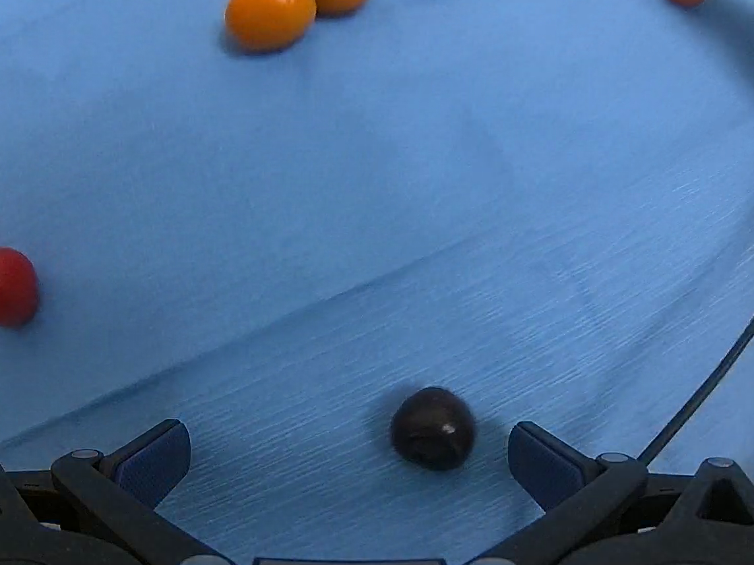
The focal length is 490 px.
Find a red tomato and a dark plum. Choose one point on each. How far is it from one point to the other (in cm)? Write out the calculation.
Red tomato: pixel (4, 287), depth: about 14.4 cm
Dark plum: pixel (433, 428), depth: about 13.9 cm
Difference across the image: about 15.4 cm
Depth difference = 14.4 - 13.9 = 0.5 cm
Total distance = sqrt(difference across the image^2 + depth difference^2) = sqrt(15.4^2 + 0.5^2) = 15.4 cm
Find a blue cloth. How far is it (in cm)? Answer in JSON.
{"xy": [367, 209], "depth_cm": 17.2}
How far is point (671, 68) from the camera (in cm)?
20.1
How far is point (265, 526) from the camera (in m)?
0.142
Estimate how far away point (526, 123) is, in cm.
18.5
